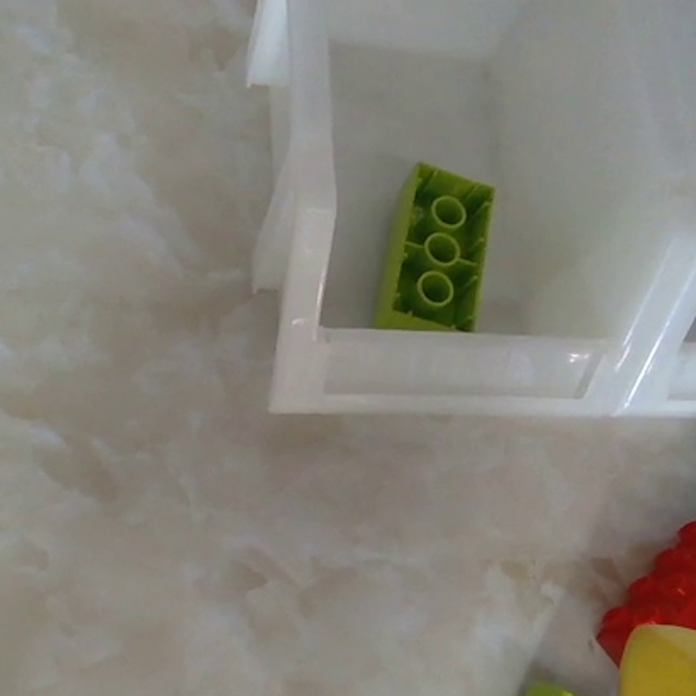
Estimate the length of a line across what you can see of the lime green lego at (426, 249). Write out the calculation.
Real size ≈ 3.5 cm
Edges: (389, 243), (484, 259)
Size in the image = √((484 - 389)² + (259 - 243)²) = 96 px
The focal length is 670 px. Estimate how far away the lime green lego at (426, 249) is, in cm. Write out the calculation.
Depth = focal length · real size / size in the image = 670 · 3.5 / 96 = 24.4 cm
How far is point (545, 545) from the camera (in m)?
0.24
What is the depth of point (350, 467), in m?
0.24
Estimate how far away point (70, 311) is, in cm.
23.0
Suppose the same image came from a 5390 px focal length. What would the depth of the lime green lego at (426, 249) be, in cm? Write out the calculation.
Depth = focal length · real size / size in the image = 5390 · 3.5 / 96 = 196.5 cm
